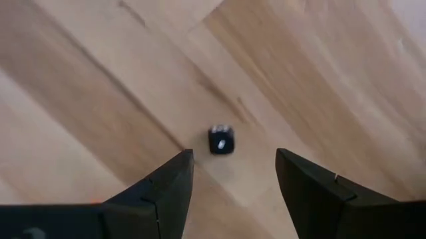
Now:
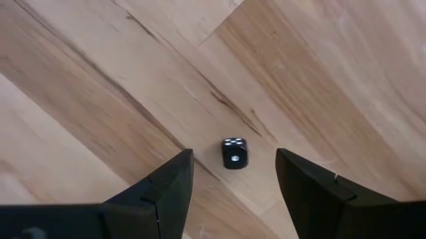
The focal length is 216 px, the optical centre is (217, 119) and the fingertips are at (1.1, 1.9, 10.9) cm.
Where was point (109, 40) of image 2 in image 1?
[101, 27]
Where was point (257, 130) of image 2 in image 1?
[244, 118]
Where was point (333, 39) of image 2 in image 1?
[316, 32]
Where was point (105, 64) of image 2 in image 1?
[96, 51]
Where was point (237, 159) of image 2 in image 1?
[224, 147]
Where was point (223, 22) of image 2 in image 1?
[212, 12]
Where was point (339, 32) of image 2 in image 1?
[321, 25]
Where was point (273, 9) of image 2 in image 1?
[260, 1]
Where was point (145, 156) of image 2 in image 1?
[133, 146]
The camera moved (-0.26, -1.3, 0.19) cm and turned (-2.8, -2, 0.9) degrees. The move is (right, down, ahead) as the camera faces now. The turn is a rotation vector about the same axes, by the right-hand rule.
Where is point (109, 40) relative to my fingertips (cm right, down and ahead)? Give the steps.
Same point in image 1: (101, 27)
Lens distortion: small
Corrected for the turn = (101, 27) rotated by (2.8, 2, -0.9) degrees = (107, 18)
Shift in y = 18 - 40 = -22 px
Pixels from centre = 18 - 119 = -101 px
Depth = (focal length * move down - pixels from centre * move ahead) / shift = (216 * (-1.3) - (-101) * 0.19) / (-22) = (-280.8 - (-19.19)) / (-22) = -261.61 / (-22) = 11.9 cm
Right of the camera = (x - centre x) * depth / focal length = (109 - 217) * 11.9 / 216 = -6.0 cm
Down from the camera = (y - centre y) * depth / focal length = (40 - 119) * 11.9 / 216 = -4.4 cm
From the fingertips = (right, down, depth) - fingertips = (-6.0, -4.4, 11.9) - (1.1, 1.9, 10.9) = (-7.1, -6.3, 1.0) cm
Is that point where the fingertips would close? no
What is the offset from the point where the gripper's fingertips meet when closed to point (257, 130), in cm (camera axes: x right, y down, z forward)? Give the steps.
Same point in image 1: (244, 118)
Lens distortion: small
Corrected for the turn = (244, 118) rotated by (2.8, 2, -0.9) degrees = (252, 107)
Shift in y = 107 - 130 = -23 px
Pixels from centre = 107 - 119 = -12 px
Depth = (focal length * move down - pixels from centre * move ahead) / shift = (216 * (-1.3) - (-12) * 0.19) / (-23) = (-280.8 - (-2.28)) / (-23) = -278.52 / (-23) = 12.1 cm
Right of the camera = (x - centre x) * depth / focal length = (257 - 217) * 12.1 / 216 = 2.2 cm
Down from the camera = (y - centre y) * depth / focal length = (130 - 119) * 12.1 / 216 = 0.6 cm
From the fingertips = (right, down, depth) - fingertips = (2.2, 0.6, 12.1) - (1.1, 1.9, 10.9) = (1.1, -1.3, 1.2) cm
Is that point where the fingertips would close? no
